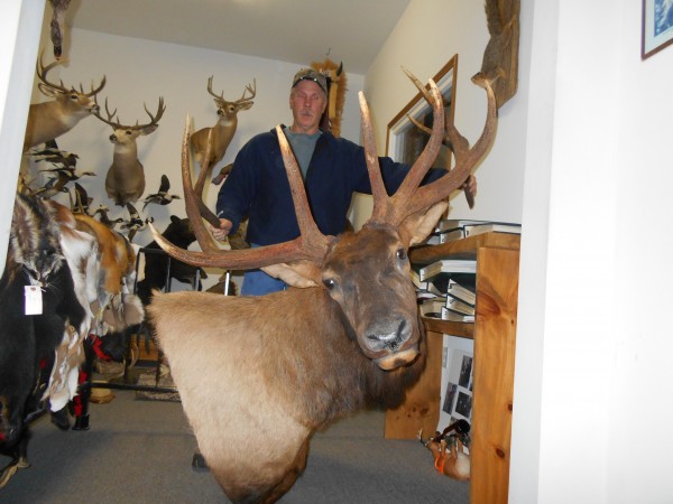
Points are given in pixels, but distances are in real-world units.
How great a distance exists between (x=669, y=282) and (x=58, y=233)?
8.52ft

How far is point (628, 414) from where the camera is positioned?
1.60 m

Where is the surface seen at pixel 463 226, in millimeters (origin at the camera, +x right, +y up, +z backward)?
(675, 134, -2453)

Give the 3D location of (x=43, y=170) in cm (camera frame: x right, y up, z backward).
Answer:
(-397, 110, -627)

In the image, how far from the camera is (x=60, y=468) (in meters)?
2.58

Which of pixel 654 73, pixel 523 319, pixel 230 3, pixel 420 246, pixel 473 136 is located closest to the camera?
pixel 654 73

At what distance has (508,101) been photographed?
3043 millimetres

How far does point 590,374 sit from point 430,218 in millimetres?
972

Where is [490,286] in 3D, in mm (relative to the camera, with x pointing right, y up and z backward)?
(689, -153, -2066)

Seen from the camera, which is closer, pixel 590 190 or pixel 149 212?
pixel 590 190

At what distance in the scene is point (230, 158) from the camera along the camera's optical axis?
733cm

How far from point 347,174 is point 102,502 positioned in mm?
2263

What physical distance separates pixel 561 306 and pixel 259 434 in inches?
53.1

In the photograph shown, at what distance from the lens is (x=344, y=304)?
6.35ft

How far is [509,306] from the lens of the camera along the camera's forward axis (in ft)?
6.76

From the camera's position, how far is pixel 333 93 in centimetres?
699

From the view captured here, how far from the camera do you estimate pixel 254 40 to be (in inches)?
279

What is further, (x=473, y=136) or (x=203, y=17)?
(x=203, y=17)

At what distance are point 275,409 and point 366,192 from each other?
166 cm

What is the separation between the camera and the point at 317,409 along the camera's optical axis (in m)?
2.05

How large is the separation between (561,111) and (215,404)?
1.88 meters

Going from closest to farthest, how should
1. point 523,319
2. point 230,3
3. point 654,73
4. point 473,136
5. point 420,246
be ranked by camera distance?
point 654,73
point 523,319
point 420,246
point 473,136
point 230,3

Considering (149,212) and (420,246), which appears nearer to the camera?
(420,246)
